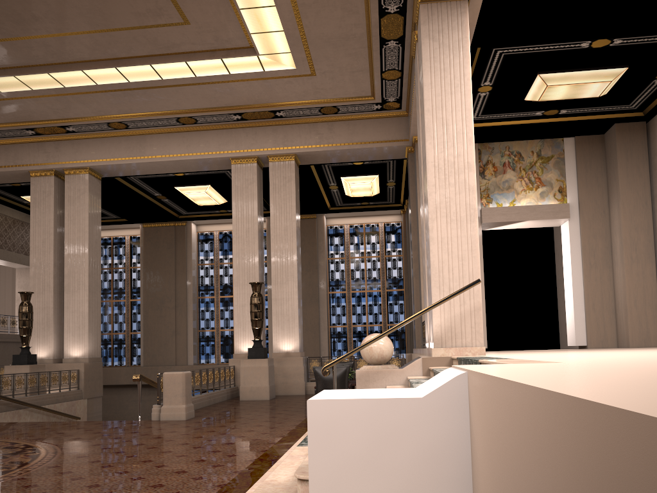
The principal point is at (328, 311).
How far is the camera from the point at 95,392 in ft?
51.1

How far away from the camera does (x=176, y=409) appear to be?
9.53 m

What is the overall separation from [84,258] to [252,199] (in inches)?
195

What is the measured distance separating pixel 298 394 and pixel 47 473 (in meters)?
9.18

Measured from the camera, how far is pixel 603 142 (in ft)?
46.7

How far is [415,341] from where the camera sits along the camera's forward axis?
14551 millimetres

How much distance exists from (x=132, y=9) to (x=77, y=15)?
1.08m

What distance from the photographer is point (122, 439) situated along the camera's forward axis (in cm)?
750

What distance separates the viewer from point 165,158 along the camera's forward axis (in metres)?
15.3

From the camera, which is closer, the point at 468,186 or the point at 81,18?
the point at 468,186

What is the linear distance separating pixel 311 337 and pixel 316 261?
290 cm

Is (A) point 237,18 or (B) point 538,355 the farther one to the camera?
(A) point 237,18

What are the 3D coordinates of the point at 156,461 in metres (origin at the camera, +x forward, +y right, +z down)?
(5.85, -1.78, 1.56)

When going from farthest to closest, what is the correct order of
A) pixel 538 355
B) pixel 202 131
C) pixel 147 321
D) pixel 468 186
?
pixel 147 321, pixel 202 131, pixel 468 186, pixel 538 355

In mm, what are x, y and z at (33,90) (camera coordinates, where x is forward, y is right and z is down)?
(13140, -6868, -5125)

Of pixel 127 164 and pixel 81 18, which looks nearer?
pixel 81 18

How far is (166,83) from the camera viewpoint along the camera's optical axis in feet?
42.6

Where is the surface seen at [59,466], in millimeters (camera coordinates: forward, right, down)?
(5749, -2737, 1575)

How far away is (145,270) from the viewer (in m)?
22.4

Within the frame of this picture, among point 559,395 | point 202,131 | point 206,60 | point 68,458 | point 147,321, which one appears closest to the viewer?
point 559,395

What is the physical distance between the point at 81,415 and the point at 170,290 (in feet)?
26.8

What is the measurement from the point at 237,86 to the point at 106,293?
1296 cm

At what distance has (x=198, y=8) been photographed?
10.4 m
